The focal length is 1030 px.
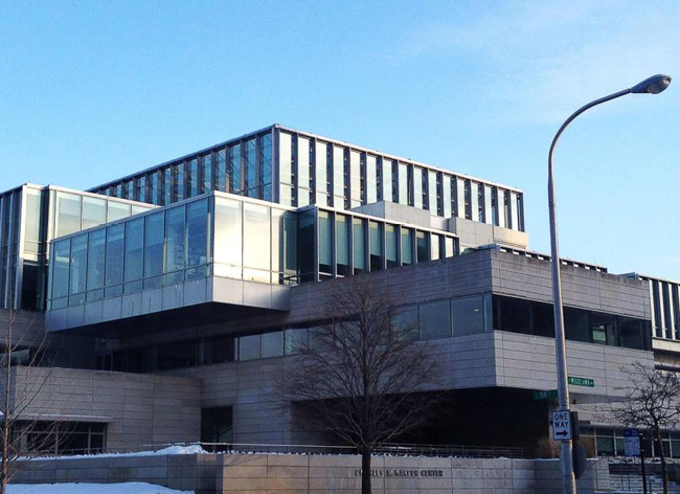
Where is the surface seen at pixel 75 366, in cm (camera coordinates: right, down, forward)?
(-1649, 748, 6394)

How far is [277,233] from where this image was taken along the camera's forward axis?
55.6m

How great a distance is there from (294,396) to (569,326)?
14.1m

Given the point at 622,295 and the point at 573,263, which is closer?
the point at 622,295

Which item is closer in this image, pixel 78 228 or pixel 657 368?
pixel 657 368

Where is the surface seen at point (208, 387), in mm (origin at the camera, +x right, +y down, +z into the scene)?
(-7342, 7857, 57524)

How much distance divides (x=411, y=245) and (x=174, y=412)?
16848 millimetres

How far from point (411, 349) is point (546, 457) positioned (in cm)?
848

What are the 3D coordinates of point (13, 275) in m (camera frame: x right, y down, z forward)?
(-20.62, 1.82, 64.35)

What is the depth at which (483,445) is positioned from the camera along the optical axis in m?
50.8

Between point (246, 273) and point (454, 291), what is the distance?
450 inches

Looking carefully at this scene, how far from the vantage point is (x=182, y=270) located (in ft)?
175

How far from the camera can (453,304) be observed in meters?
47.9

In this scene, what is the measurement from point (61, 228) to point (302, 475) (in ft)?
117

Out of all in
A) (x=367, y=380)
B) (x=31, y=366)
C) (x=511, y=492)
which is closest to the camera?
(x=367, y=380)

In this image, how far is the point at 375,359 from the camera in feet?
118

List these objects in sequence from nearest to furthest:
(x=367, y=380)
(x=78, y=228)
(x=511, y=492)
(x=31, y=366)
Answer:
(x=367, y=380), (x=511, y=492), (x=31, y=366), (x=78, y=228)

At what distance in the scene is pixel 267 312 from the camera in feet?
181

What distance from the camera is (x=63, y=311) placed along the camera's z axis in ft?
201

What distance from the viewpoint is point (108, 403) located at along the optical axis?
54.8 metres

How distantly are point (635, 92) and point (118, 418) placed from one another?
40034 millimetres

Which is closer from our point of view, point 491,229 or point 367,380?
point 367,380

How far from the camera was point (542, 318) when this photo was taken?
4881 centimetres
